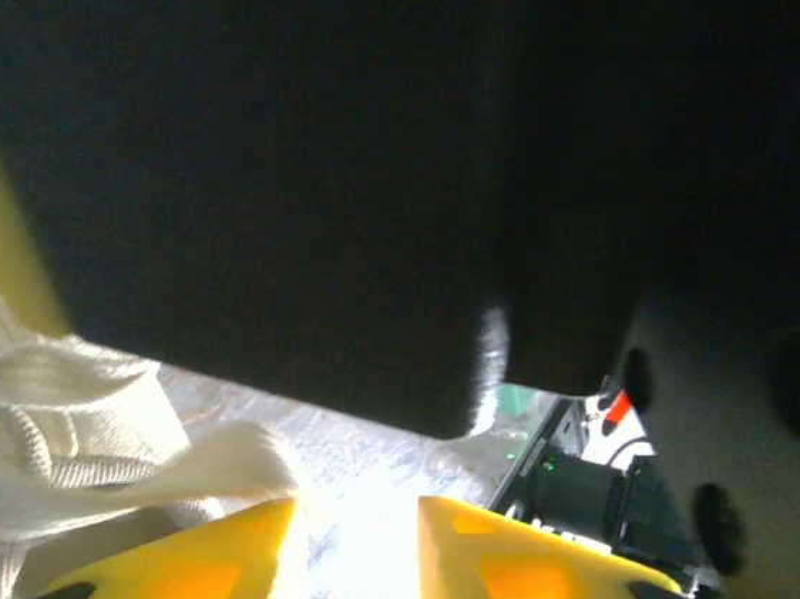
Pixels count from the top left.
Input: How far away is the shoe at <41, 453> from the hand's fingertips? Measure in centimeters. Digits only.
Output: 5.9
